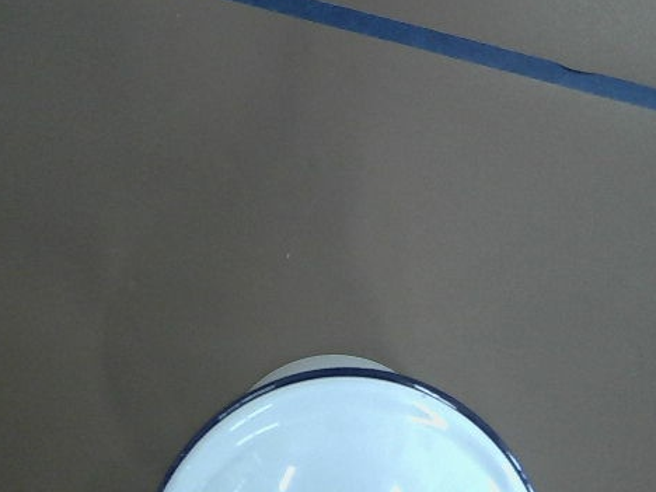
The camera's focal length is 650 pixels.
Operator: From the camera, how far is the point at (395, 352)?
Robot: Depth: 10.8 inches.
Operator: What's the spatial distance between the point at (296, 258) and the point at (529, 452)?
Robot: Roughly 5.0 inches in a straight line.
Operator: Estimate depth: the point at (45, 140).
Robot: Estimated at 10.9 inches.
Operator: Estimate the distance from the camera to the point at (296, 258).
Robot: It's 10.9 inches away.
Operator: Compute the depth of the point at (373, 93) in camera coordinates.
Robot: 11.1 inches from the camera.
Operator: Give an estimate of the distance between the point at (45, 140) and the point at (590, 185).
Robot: About 9.2 inches.
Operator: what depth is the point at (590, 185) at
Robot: 11.1 inches or so.
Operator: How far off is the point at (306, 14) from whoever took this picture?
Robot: Roughly 11.1 inches.
